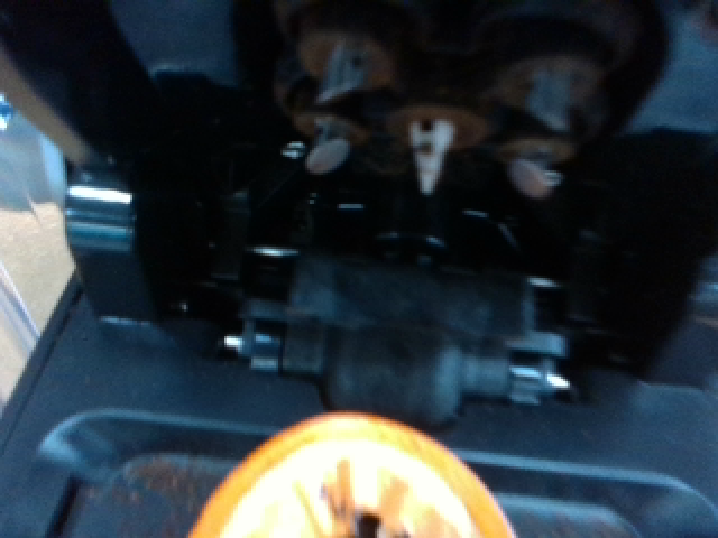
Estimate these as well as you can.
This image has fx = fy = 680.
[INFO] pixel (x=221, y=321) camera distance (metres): 0.12
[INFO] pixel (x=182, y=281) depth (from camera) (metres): 0.13
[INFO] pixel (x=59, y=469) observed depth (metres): 0.11
